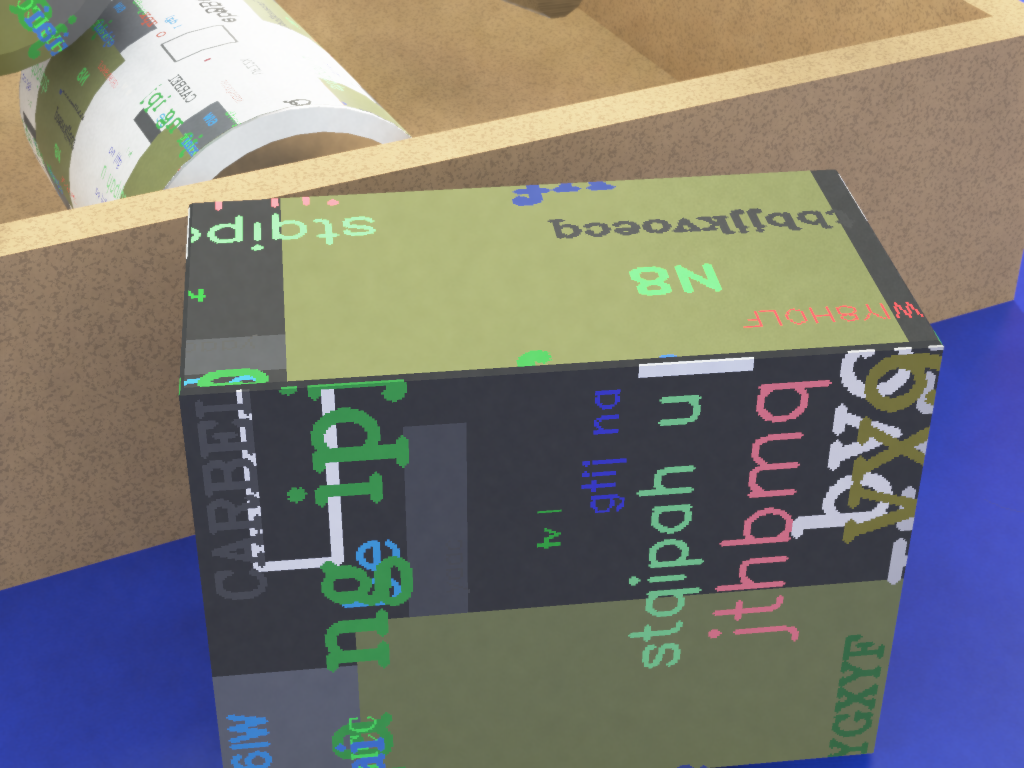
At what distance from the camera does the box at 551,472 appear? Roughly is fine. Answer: About 275 mm.
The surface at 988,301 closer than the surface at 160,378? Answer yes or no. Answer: No
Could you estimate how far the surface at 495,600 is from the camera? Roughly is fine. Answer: It's about 288 mm away.
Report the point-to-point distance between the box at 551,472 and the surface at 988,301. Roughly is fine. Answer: I'd say 212 mm.
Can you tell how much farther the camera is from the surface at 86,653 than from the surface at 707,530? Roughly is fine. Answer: My estimate is 56 mm.
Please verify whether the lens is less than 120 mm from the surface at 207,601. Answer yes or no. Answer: No
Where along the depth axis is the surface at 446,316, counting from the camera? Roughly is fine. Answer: Its depth is about 275 mm.
